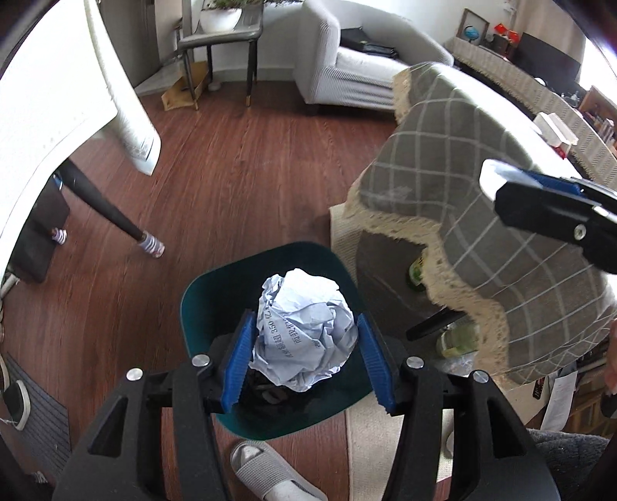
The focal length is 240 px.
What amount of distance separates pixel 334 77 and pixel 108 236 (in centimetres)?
105.3

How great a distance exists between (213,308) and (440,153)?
37.2 centimetres

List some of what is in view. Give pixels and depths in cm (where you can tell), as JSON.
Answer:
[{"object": "dark leg", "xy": [112, 216], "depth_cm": 38.0}, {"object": "grey slipper", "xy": [270, 473]}, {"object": "crumpled pale-blue paper ball", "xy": [304, 328], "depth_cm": 10.7}, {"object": "dark green trash bin", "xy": [201, 285], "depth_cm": 28.8}, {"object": "beige rug", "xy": [370, 439], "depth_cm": 41.1}]

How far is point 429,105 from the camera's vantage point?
17.8cm

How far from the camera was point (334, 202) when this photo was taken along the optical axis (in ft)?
2.430

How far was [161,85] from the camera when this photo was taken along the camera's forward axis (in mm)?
1211

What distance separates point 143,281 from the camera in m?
0.539

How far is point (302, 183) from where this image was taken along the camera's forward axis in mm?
768

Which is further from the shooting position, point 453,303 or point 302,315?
point 453,303

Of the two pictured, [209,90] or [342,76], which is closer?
[342,76]

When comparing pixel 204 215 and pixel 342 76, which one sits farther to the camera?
pixel 342 76

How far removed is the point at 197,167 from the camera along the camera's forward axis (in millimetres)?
769

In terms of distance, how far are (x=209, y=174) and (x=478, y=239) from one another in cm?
81.6

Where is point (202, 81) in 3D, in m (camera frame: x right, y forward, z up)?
(-0.632, 1.046, 1.058)

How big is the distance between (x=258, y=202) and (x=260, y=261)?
0.429 meters

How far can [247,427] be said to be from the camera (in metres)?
0.234

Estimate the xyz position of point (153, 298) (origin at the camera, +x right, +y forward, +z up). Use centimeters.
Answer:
(-40.3, 52.1, -11.3)

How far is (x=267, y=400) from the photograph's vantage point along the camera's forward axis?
1.378 ft
